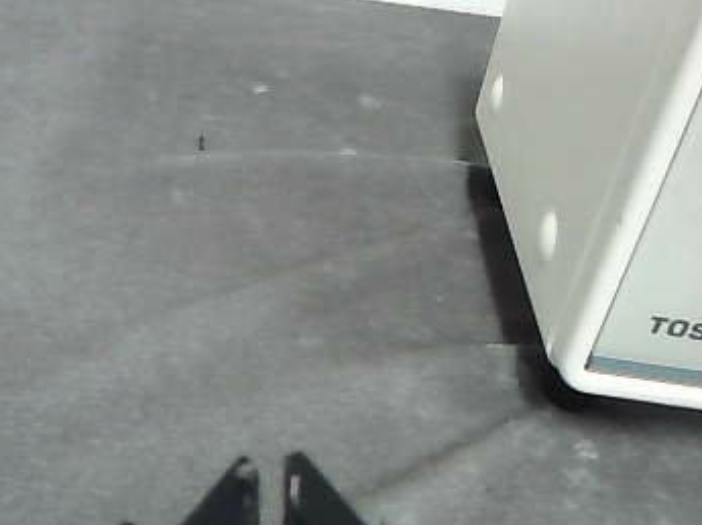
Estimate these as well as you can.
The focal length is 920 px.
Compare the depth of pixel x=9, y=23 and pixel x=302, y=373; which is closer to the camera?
pixel x=302, y=373
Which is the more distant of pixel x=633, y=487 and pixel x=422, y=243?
pixel x=422, y=243
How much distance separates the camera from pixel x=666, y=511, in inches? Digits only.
11.8
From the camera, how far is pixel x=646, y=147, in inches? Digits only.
10.2
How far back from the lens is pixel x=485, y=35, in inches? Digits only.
26.6
